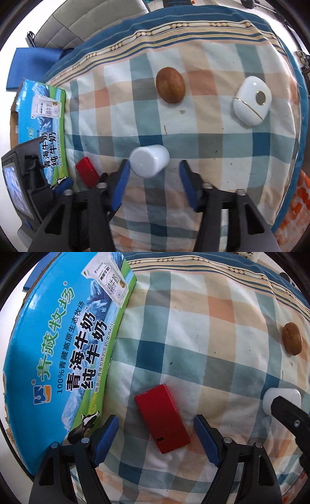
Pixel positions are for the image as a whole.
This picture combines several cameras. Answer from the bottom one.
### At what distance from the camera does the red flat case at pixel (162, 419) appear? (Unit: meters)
approximately 0.110 meters

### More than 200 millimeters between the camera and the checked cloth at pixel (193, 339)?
no

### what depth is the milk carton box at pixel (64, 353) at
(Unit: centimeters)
approximately 6.4 centimeters

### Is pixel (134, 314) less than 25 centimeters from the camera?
yes

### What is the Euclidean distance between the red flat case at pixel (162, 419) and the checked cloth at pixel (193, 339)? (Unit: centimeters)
approximately 8.3 centimeters

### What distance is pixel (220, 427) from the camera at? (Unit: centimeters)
approximately 10.4 centimeters

